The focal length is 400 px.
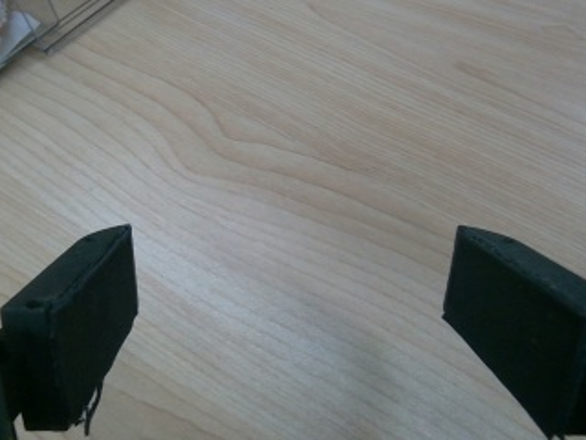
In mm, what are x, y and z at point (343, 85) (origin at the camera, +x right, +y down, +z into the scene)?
(25, -69, 206)

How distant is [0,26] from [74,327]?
0.201 m

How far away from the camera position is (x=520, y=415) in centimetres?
13.7

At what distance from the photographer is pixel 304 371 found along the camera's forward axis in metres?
0.137

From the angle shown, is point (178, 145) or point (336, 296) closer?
point (336, 296)

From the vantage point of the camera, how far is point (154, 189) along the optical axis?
168 millimetres

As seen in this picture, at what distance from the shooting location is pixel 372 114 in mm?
197

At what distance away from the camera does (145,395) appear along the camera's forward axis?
0.423ft

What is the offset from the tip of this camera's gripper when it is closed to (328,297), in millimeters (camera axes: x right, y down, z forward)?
(15, 23, 37)

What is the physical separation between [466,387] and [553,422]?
0.236 ft

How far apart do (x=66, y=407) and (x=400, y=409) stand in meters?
0.107

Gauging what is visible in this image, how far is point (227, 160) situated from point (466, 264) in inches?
4.53

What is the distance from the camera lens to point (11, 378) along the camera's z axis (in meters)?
0.058

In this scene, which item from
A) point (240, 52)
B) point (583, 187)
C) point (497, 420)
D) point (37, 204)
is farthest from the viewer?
point (240, 52)

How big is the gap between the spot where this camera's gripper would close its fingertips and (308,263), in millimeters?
46

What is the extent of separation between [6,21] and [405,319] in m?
0.234

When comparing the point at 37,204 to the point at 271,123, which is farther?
the point at 271,123

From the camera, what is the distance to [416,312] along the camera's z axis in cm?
15.0

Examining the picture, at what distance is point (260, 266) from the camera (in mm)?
154

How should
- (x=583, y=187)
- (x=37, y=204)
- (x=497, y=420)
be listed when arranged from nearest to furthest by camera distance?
(x=497, y=420) < (x=37, y=204) < (x=583, y=187)

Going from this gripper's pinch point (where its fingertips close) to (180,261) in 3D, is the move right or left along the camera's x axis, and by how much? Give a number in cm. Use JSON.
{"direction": "left", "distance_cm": 4.2}

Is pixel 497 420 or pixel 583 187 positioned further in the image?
pixel 583 187

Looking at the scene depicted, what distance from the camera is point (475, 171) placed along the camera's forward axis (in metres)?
0.183

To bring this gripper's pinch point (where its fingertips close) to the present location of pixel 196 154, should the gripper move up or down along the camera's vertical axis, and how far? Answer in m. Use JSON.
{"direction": "up", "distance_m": 0.036}

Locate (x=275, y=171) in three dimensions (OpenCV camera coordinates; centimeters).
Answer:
(-0.8, -2.2, 17.7)

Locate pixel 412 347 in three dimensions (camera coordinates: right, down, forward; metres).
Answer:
(0.042, 0.045, 0.144)

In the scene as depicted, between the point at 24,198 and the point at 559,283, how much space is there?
0.610 feet
